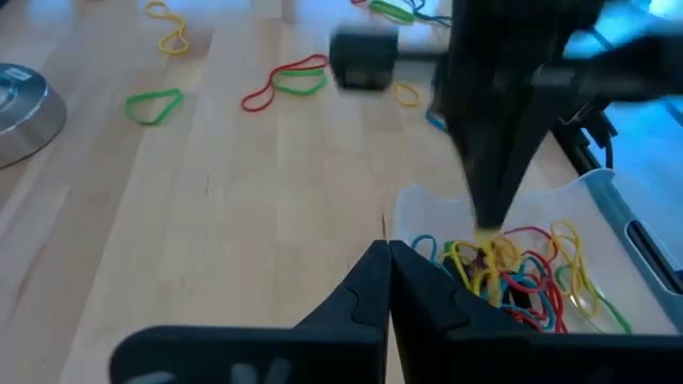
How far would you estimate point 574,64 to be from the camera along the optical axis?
0.165 meters

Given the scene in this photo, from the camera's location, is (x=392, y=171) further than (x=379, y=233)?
Yes

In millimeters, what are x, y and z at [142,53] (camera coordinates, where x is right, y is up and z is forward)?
(-260, 183, 440)

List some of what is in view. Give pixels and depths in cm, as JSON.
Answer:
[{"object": "bin", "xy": [486, 248], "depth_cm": 29.3}]

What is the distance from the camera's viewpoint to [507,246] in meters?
0.301

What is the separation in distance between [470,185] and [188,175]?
0.863 ft

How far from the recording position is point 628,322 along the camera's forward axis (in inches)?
11.08

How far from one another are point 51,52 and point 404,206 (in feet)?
1.550

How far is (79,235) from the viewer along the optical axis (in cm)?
28.9

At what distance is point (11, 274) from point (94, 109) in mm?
192

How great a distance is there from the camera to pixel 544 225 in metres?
0.334

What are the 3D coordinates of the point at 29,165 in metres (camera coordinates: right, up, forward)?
(-0.300, 0.029, 0.325)

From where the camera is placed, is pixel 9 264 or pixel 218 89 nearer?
pixel 9 264

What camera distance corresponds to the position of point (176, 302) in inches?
10.33

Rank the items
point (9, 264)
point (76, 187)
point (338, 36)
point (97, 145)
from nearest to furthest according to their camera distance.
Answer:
point (338, 36)
point (9, 264)
point (76, 187)
point (97, 145)

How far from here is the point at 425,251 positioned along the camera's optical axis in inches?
11.97

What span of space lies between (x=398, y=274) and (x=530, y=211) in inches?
12.25

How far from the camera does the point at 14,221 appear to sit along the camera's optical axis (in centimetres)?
29.1
